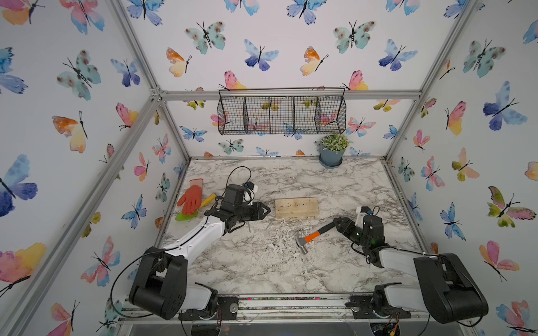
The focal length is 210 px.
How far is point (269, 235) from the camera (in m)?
0.93
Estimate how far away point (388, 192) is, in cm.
108.5
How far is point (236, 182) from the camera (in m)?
1.12
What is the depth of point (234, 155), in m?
1.26
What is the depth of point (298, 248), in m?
0.90
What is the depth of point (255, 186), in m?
0.82
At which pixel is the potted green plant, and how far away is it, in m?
(333, 146), 1.091 m
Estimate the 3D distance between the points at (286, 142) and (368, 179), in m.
0.49
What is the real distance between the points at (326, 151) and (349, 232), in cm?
45.1
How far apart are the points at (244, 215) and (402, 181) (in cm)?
89.7
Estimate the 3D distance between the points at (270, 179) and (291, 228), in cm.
30.6
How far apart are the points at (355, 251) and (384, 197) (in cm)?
41.8
